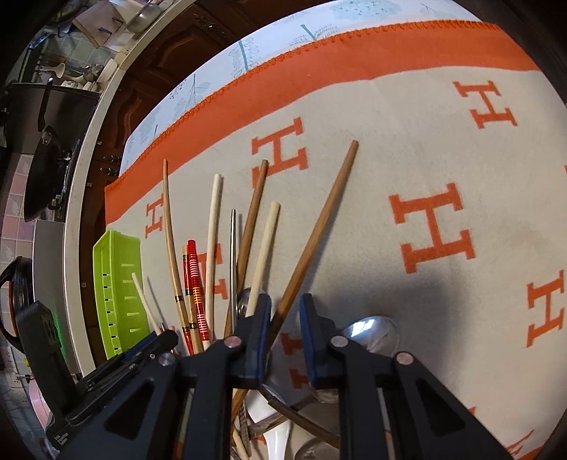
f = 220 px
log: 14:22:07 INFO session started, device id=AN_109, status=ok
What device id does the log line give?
AN_109

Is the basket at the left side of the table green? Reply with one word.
Yes

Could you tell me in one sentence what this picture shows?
A black gripper is held over a kitchen table where chopsticks and spoons lie on a cream and orange cloth.

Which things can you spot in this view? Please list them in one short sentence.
I can see chopsticks, spoons, a bright green basket, a patterned tablecloth, a black gripper and a hanging pan.

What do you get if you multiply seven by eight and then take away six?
Fifty

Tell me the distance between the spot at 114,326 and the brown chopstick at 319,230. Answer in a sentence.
They're about 351 mm apart.

